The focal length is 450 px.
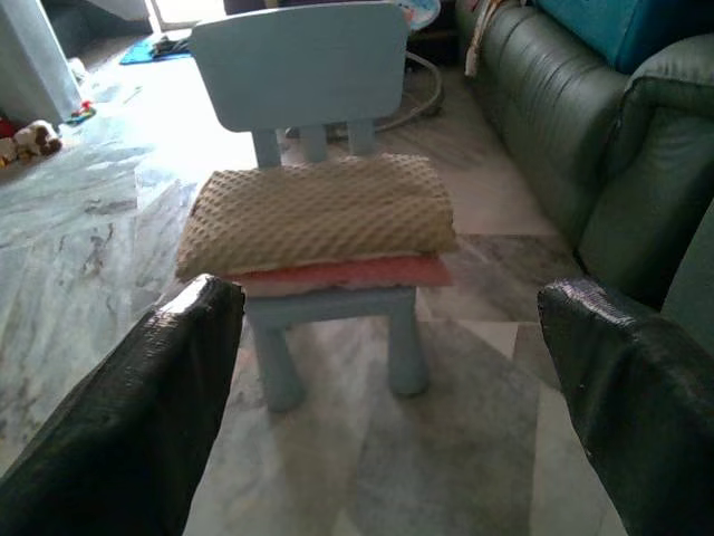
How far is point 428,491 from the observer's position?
0.822 metres

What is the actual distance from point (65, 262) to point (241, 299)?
1490mm

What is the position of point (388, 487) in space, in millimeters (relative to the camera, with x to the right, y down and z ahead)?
(55, 410, 832)

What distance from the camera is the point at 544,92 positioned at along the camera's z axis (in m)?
1.083

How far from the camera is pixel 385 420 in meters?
0.915

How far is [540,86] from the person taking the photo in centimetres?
110.2

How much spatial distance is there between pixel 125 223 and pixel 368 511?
3.739 feet

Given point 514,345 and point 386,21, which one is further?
point 514,345

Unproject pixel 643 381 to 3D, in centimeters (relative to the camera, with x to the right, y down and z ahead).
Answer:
(4.3, 1.8, 7.0)

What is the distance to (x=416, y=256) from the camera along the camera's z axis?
2.321ft

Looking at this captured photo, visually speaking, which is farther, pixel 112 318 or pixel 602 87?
pixel 112 318

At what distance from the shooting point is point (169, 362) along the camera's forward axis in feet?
0.222

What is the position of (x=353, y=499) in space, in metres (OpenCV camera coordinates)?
(-0.010, 0.427, 0.822)

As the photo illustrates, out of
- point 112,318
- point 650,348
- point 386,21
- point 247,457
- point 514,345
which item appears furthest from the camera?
point 112,318

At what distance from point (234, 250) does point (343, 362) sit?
43.4 cm

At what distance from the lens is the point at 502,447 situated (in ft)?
2.839

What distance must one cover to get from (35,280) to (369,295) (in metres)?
1.075

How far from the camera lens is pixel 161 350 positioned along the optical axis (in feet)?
0.226

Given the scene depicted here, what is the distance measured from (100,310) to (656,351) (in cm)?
133.5

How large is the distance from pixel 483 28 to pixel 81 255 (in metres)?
1.415

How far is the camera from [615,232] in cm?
96.1

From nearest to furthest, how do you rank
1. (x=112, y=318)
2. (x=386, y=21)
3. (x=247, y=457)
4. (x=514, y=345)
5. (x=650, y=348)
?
(x=650, y=348) < (x=386, y=21) < (x=247, y=457) < (x=514, y=345) < (x=112, y=318)

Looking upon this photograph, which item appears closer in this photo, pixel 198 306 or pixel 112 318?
pixel 198 306
